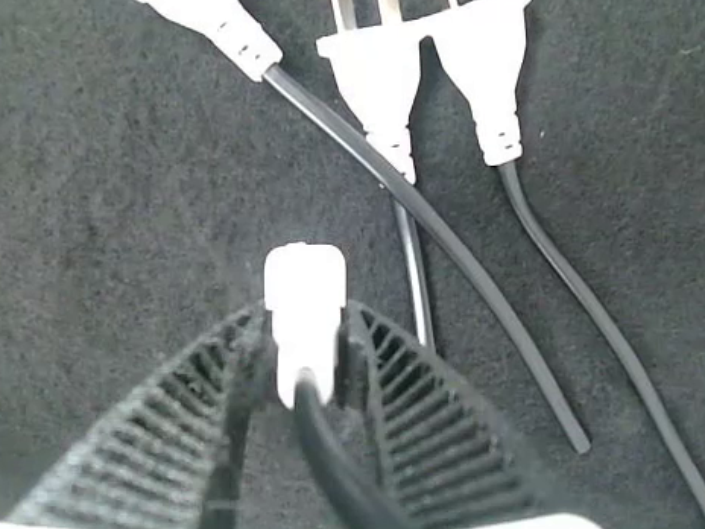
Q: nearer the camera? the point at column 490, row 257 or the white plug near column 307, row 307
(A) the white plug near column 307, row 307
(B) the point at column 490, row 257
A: A
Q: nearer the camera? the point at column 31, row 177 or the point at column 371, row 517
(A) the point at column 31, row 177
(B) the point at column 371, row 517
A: B
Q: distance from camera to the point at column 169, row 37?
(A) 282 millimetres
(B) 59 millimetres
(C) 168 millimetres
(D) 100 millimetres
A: C
